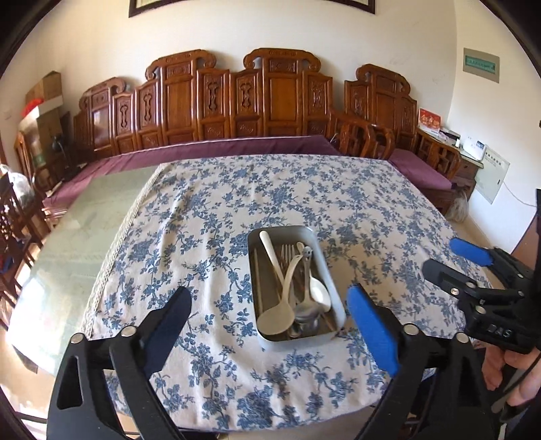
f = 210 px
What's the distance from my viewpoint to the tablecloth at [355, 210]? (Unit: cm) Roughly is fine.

53 cm

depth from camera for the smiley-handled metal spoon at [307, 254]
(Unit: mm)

387 mm

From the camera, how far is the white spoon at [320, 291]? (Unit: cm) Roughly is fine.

32 cm

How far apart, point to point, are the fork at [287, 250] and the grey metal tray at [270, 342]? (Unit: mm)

202 mm

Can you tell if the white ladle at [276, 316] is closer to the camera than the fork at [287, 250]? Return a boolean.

true

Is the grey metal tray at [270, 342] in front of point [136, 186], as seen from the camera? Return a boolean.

true

